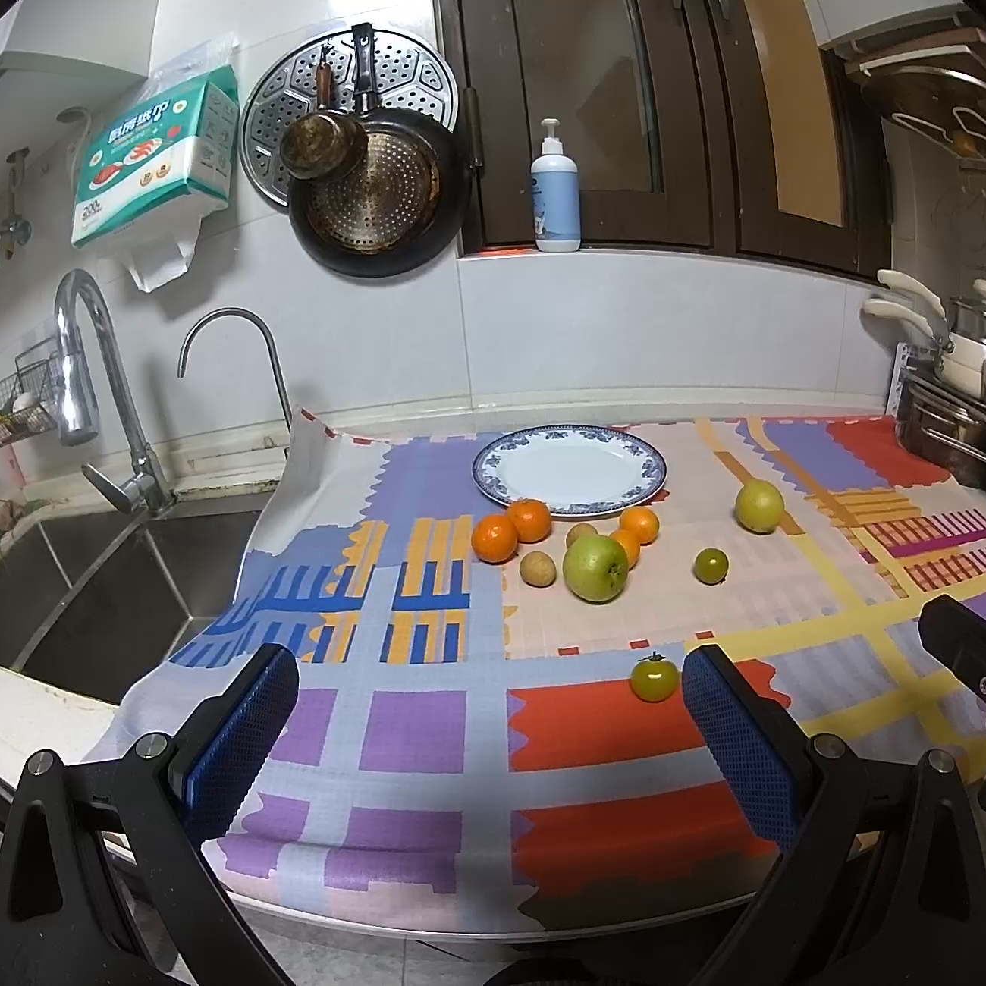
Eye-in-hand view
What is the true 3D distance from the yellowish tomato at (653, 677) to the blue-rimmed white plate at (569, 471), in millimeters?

roughly 310 mm

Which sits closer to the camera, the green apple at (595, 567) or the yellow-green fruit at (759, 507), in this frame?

the green apple

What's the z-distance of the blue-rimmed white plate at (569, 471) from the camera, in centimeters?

roughly 52.6 cm

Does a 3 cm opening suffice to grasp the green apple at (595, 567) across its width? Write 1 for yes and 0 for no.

0

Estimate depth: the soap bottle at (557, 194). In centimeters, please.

roughly 47.2 cm

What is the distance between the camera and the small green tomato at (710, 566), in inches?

roughly 13.3 in

